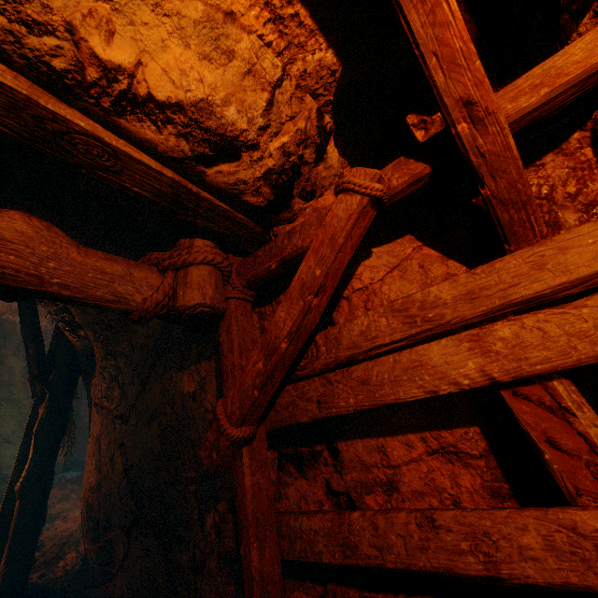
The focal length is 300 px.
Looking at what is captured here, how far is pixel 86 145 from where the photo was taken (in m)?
1.40

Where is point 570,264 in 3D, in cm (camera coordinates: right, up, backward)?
(110, 14, -121)

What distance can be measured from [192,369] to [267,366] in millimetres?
1545

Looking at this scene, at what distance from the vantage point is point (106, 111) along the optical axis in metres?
1.33

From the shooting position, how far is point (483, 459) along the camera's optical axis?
158 cm

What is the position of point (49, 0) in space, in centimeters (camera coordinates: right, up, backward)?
(-88, 105, -106)

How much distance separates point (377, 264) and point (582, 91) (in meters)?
1.21

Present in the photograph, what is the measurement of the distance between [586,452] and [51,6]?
2.55 meters

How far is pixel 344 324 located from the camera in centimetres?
181

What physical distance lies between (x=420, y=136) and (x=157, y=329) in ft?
11.0

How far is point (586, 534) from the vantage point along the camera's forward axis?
102 cm

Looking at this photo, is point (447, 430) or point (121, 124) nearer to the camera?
point (121, 124)

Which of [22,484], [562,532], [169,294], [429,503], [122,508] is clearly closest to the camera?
[562,532]

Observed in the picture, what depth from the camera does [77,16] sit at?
3.63 ft

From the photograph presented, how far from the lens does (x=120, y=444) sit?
3615 mm

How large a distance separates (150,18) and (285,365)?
1.66 m

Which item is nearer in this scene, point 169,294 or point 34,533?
point 169,294

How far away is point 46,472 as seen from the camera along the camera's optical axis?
14.5 feet

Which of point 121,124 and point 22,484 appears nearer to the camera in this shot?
point 121,124

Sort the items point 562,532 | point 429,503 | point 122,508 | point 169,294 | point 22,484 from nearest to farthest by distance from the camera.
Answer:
point 562,532, point 429,503, point 169,294, point 122,508, point 22,484

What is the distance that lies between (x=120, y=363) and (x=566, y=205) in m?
4.69

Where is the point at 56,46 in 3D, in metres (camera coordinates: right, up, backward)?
(-0.92, 0.96, -1.14)

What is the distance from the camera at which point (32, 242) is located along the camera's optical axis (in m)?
1.47
